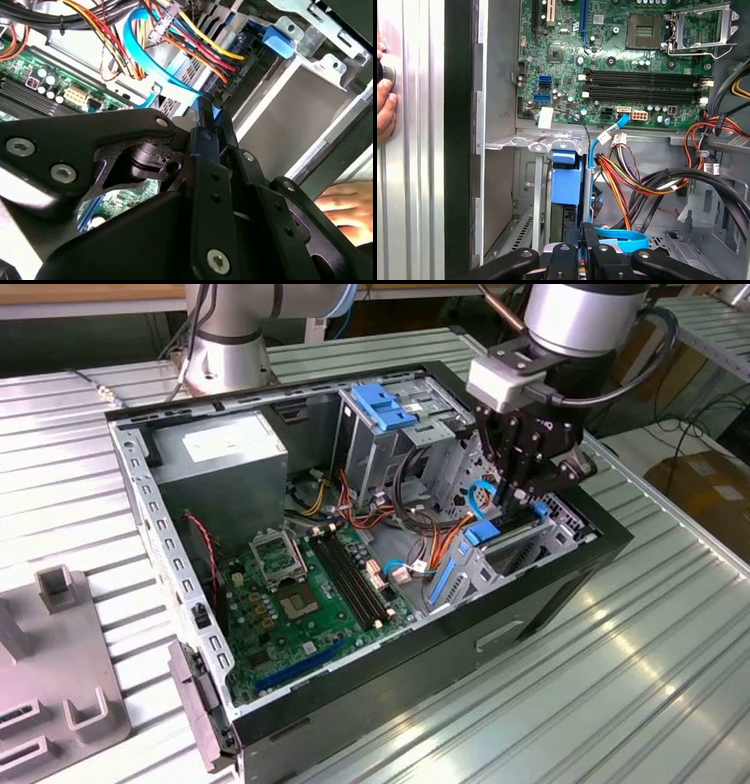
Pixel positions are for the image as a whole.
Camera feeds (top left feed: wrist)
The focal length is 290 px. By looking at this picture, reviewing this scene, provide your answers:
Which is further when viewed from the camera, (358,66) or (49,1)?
(49,1)

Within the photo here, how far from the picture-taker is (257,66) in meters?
0.165

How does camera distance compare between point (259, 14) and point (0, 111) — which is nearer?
point (259, 14)

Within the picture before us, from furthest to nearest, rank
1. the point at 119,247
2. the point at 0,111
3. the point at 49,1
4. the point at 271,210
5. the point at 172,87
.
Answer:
1. the point at 0,111
2. the point at 49,1
3. the point at 172,87
4. the point at 271,210
5. the point at 119,247

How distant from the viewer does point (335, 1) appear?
0.134m

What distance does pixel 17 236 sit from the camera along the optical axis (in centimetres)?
6.7

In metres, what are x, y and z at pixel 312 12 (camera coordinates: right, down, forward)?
(0.061, -0.062, 0.139)

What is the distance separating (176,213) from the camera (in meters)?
0.083

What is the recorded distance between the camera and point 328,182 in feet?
0.607

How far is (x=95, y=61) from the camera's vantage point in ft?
0.972

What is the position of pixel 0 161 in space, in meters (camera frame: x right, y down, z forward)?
(-0.041, 0.005, 0.065)

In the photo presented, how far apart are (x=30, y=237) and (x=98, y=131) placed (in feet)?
0.117

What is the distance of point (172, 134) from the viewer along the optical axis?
0.367 ft

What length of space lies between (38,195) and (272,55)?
0.142m

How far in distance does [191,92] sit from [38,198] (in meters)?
0.108

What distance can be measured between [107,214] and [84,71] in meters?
0.187

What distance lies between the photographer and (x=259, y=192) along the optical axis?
0.098 meters
